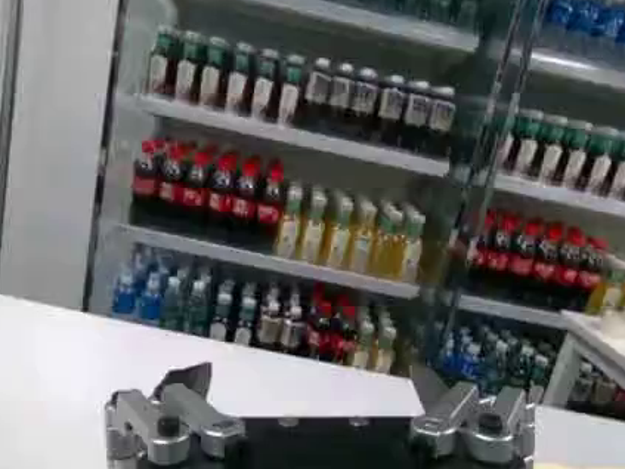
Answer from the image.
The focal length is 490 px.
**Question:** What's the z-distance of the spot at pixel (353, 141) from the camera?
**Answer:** I'd say 1.36 meters.

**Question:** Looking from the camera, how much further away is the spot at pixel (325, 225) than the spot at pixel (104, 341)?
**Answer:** Something like 0.84 meters.

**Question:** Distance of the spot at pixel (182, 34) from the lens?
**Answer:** Roughly 1.33 meters.

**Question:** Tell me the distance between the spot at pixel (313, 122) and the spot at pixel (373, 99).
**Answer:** approx 0.17 meters

